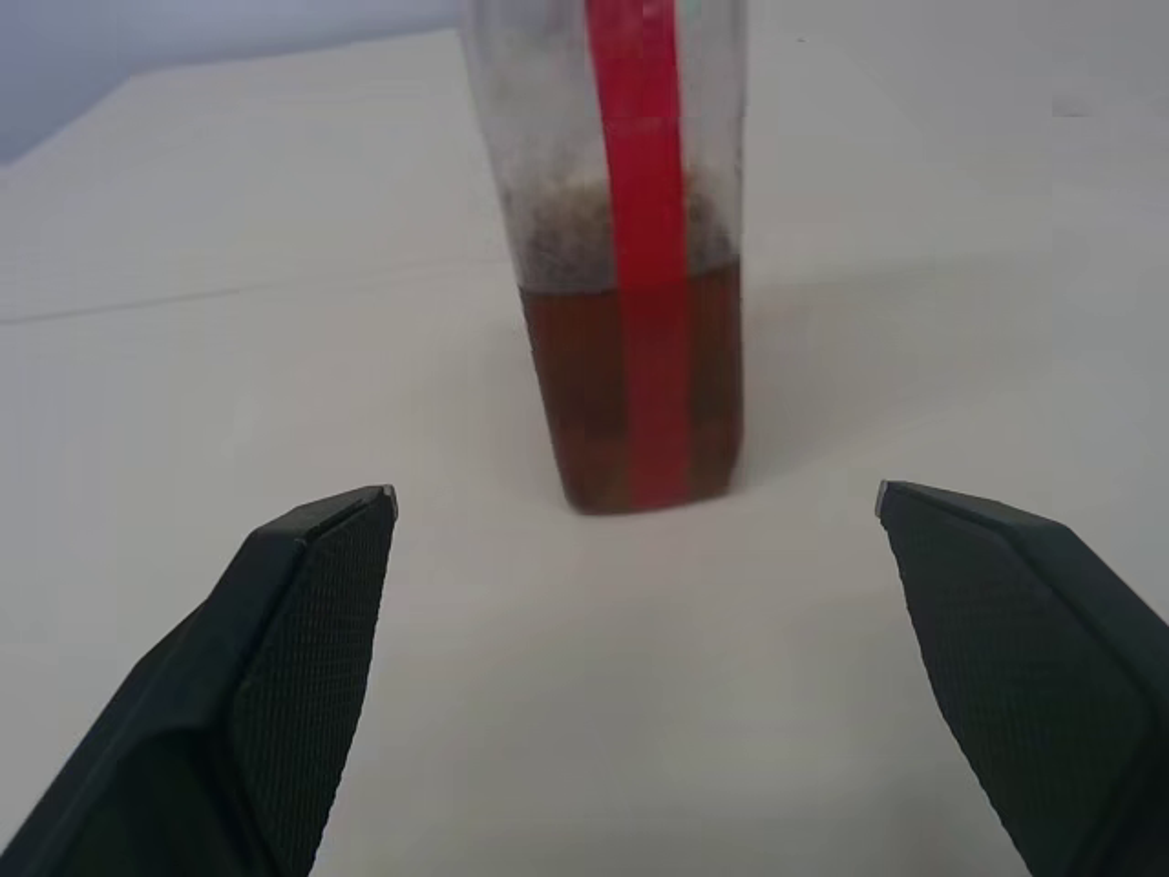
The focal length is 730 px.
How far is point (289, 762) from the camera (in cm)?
6.6
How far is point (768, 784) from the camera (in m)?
0.117
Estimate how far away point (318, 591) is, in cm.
7.4
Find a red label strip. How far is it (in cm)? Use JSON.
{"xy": [631, 31], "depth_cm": 11.2}
